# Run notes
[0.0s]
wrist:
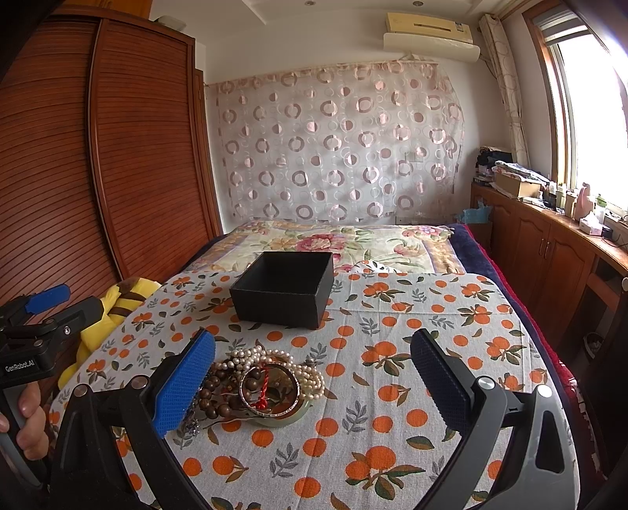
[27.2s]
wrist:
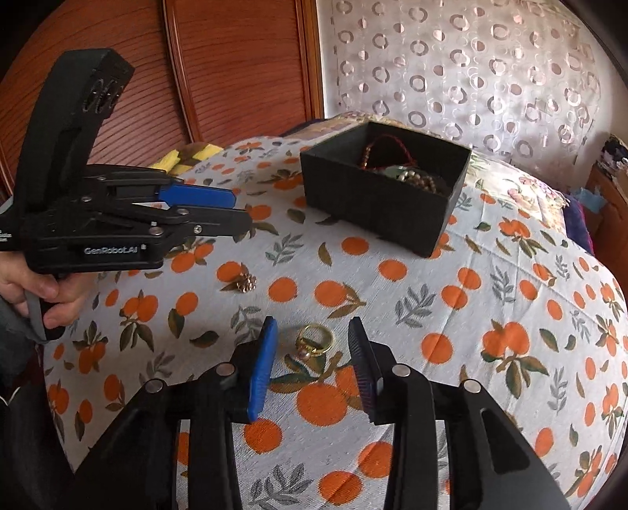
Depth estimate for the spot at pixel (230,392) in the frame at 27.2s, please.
About 0.068 meters.
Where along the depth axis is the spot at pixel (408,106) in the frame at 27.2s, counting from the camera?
About 1.557 meters.
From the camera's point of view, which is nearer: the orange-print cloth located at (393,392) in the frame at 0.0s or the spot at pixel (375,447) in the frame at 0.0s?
The spot at pixel (375,447) in the frame at 0.0s.
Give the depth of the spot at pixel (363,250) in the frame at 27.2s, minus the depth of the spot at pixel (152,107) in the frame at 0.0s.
-0.599 meters.
